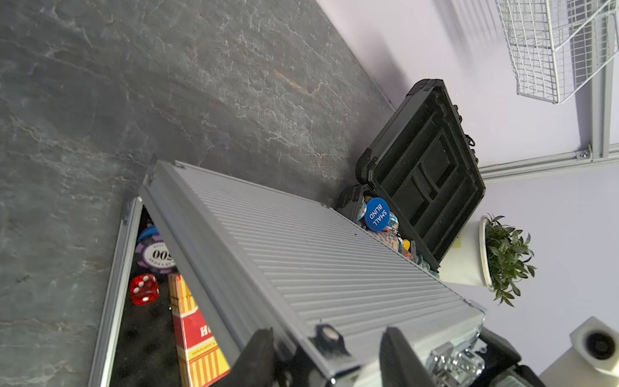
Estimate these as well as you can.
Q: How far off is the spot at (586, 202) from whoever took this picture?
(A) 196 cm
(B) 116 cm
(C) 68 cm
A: C
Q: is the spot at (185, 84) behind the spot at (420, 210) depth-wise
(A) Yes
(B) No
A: B
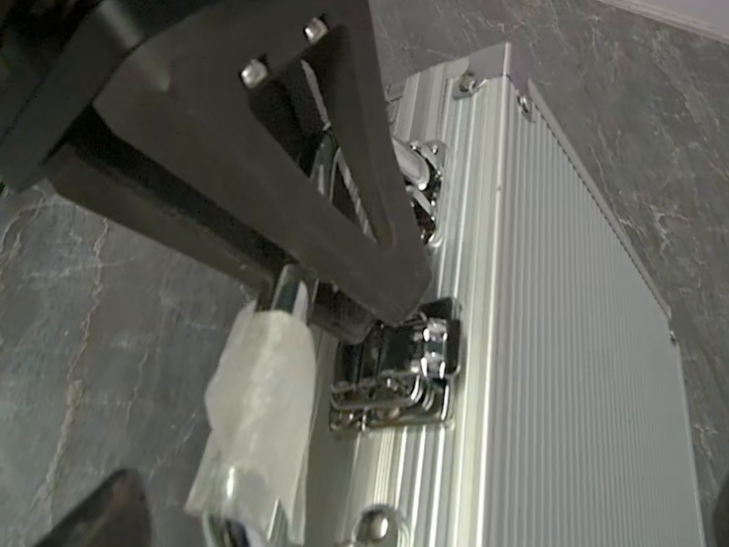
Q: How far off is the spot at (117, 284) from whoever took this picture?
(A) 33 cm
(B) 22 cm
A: A
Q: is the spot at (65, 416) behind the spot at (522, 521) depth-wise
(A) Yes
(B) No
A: A
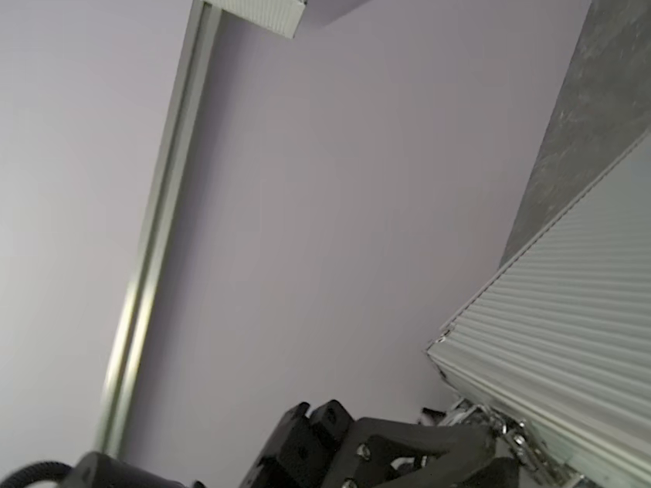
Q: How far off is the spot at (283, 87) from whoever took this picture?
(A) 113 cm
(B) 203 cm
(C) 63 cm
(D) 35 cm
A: C
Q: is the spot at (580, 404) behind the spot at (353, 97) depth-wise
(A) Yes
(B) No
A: B
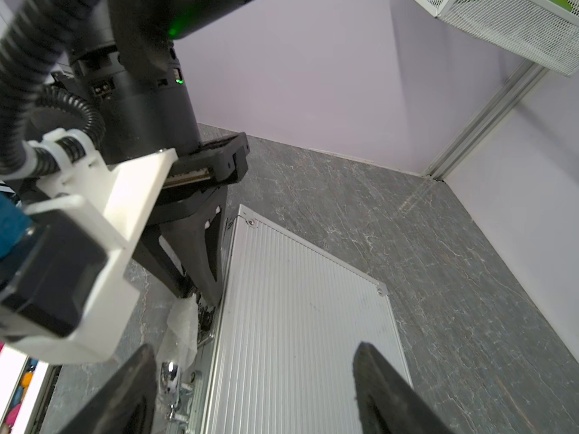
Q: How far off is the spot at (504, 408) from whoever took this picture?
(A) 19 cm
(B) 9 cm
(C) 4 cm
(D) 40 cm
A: D
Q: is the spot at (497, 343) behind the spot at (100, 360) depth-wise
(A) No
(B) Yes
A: B
